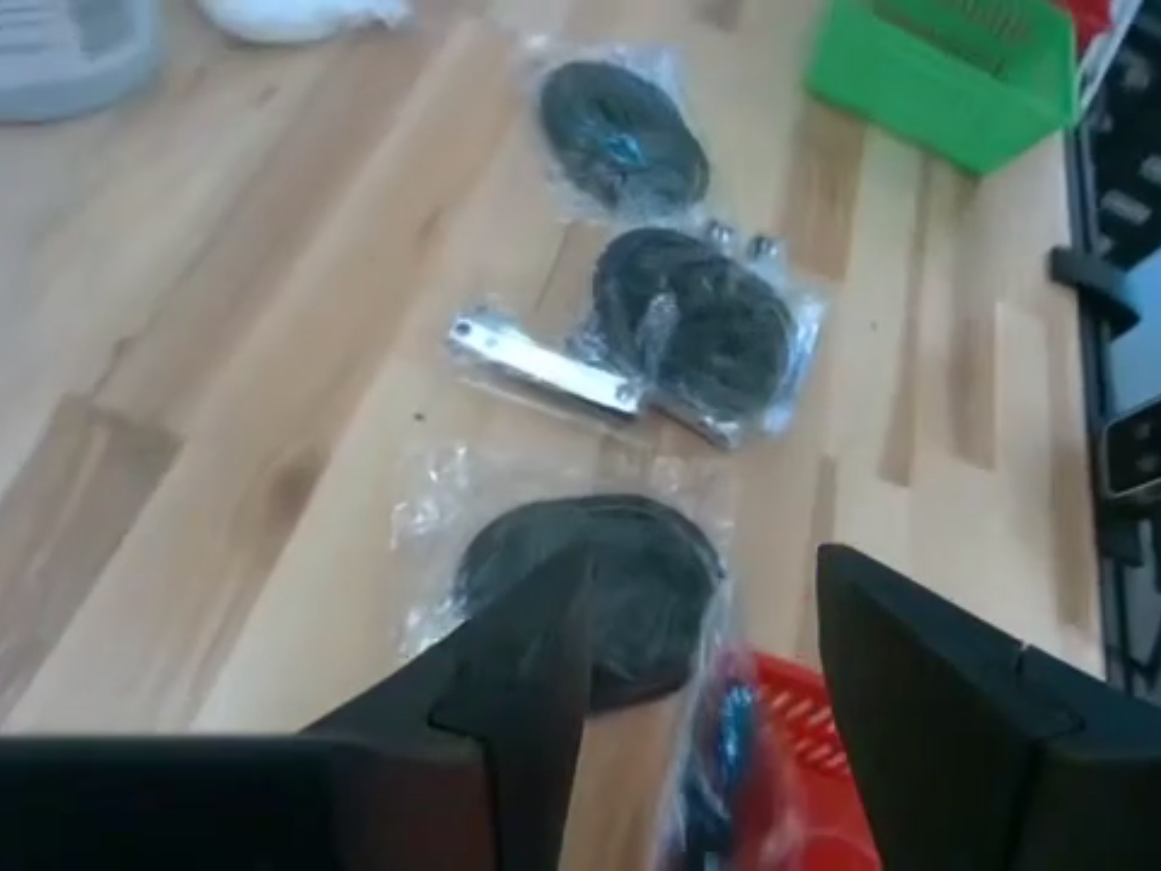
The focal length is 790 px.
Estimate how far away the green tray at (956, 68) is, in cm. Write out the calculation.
True size ≈ 14.7 cm
Opposite edges: (811, 87), (1075, 87)
Apparent size = 1075 − 811 = 264 px
Distance = focal length × true size / apparent size = 790 × 14.7 / 264 = 44.0 cm
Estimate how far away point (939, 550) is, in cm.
33.2
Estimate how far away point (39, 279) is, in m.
0.265
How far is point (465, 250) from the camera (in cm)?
32.5
